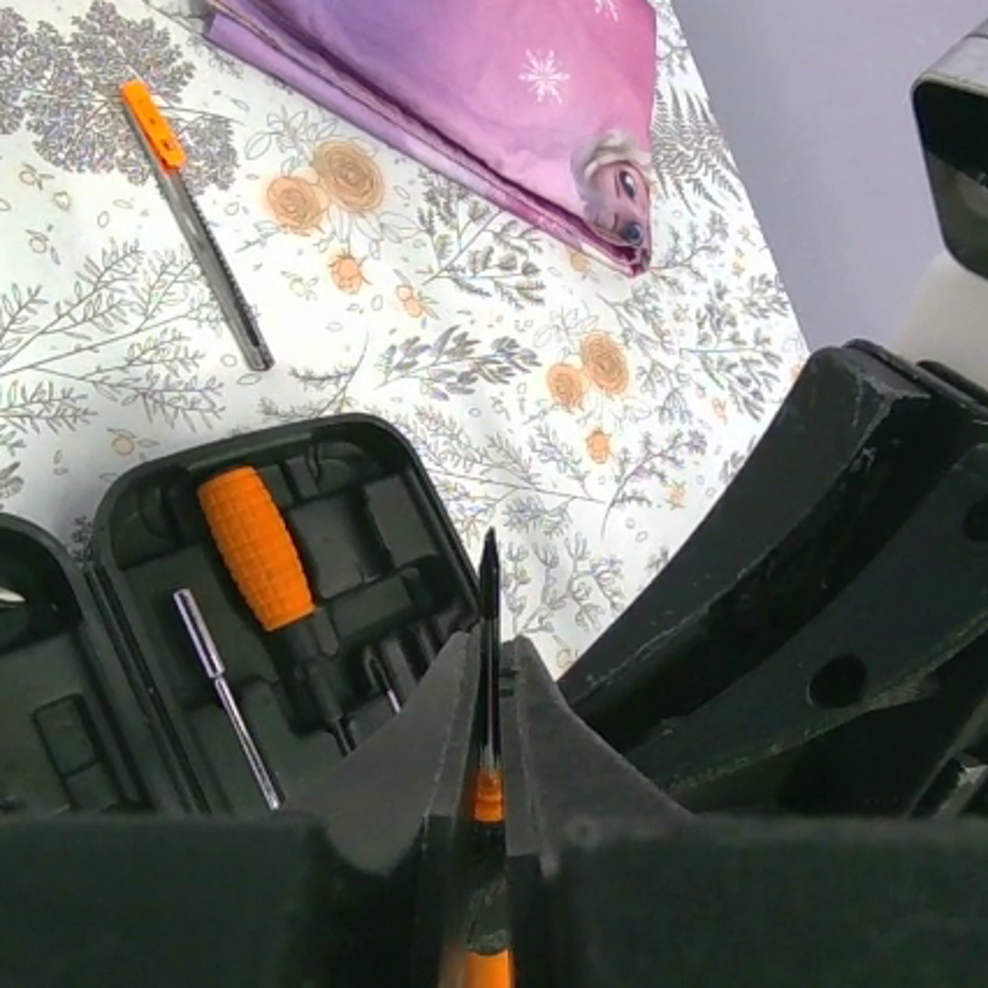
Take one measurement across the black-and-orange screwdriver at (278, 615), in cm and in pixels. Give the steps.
Physical size ≈ 2.2 cm
Endpoints: (259, 624), (312, 600)
Size in pixels = √((312 − 259)² + (624 − 600)²) = 58 px
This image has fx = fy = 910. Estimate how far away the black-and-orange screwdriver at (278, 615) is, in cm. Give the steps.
Distance from the camera = focal length × physical size ÷ size in pixels = 910 × 2.2 ÷ 58 = 34.5 cm
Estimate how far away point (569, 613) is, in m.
0.48
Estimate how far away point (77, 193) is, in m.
0.36
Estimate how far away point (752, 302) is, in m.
0.67
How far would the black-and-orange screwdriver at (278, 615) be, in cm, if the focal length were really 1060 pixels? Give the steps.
Distance from the camera = focal length × physical size ÷ size in pixels = 1060 × 2.2 ÷ 58 = 40.2 cm
